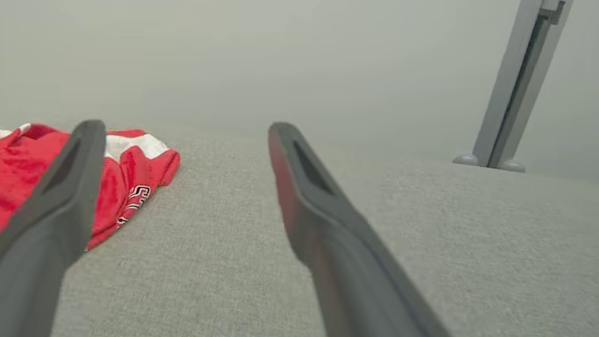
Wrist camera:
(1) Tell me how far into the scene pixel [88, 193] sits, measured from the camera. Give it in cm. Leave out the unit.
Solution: 8.0
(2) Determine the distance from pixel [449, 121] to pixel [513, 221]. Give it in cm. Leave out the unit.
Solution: 39.7
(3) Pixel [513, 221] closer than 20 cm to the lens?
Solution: No
